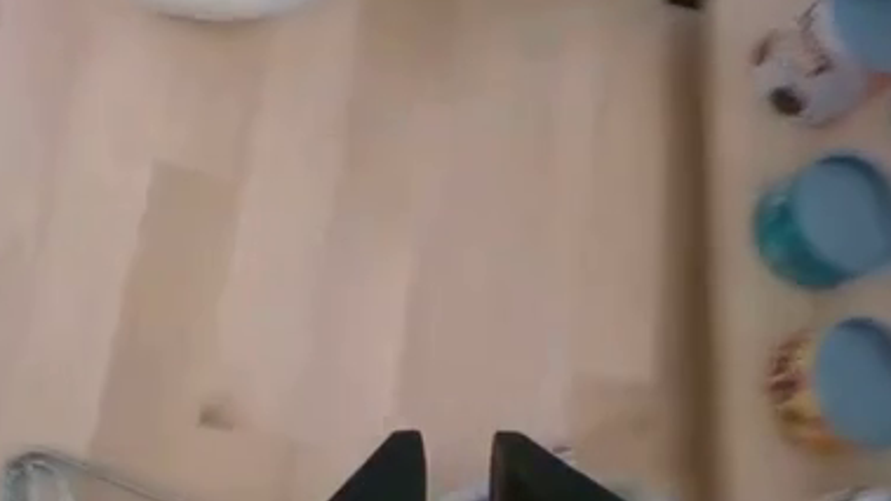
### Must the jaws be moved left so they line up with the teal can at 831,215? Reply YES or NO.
NO

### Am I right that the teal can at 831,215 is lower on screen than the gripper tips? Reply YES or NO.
NO

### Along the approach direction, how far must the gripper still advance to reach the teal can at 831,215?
27.9 centimeters

